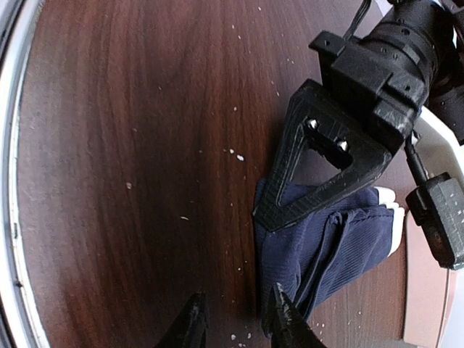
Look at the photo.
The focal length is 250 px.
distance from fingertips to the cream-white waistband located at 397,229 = 0.241 m.
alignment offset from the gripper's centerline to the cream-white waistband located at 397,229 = 0.189 m to the right; 0.071 m down.
